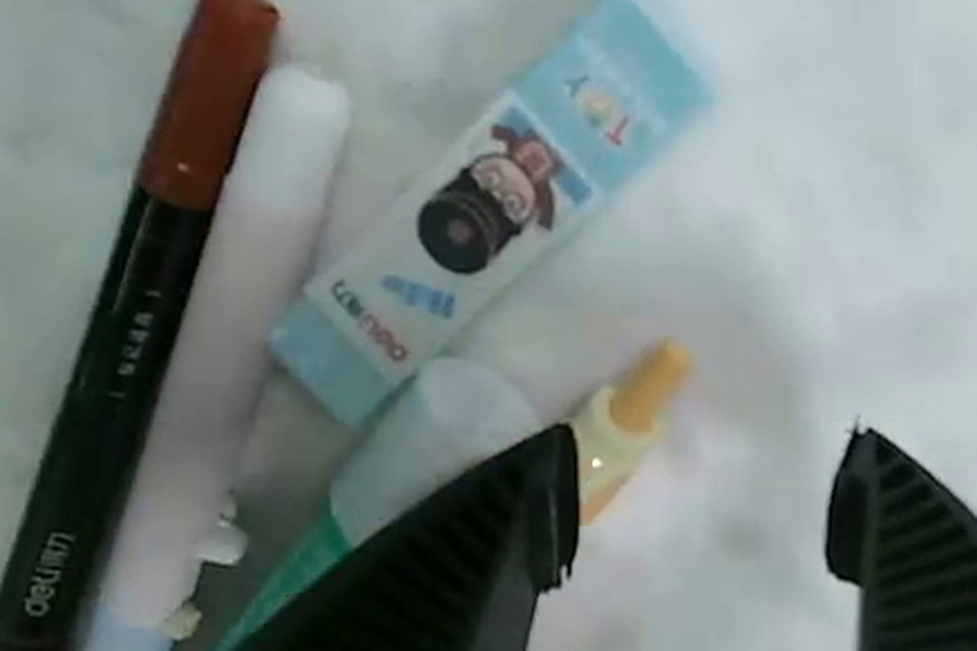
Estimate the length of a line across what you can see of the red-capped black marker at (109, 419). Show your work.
True size ≈ 1.2 cm
Edges: (62, 404), (145, 430)
Size in the image = √((145 - 62)² + (430 - 404)²) = 87 px
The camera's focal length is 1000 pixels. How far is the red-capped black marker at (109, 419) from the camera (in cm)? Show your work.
Depth = focal length · true size / size in the image = 1000 · 1.2 / 87 = 13.8 cm
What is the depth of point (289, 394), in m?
0.154
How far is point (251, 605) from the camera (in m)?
0.162
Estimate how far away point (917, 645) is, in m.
0.090
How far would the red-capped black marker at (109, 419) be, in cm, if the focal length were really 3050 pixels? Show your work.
Depth = focal length · true size / size in the image = 3050 · 1.2 / 87 = 42.1 cm
